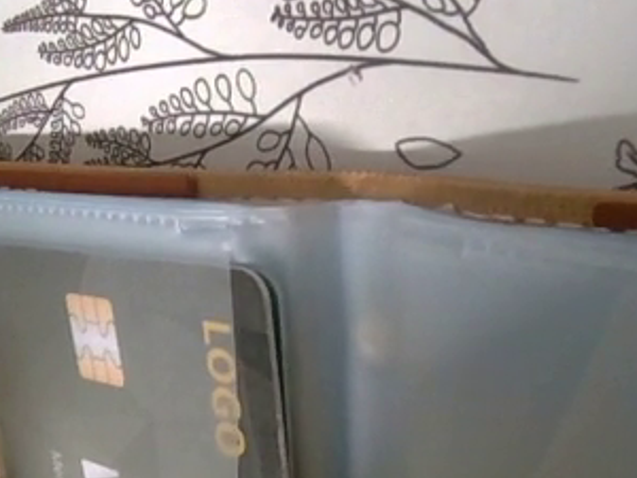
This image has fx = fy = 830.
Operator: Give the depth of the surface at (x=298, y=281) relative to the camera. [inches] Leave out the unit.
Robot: 3.2
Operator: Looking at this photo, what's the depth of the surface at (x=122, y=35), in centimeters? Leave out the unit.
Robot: 10.0
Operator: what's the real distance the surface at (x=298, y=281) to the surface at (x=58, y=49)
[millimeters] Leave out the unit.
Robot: 49
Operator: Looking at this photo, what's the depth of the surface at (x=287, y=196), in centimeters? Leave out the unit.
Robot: 8.8
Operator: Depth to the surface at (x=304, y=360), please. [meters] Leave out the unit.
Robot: 0.083
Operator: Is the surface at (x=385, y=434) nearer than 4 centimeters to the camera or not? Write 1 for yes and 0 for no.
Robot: 0
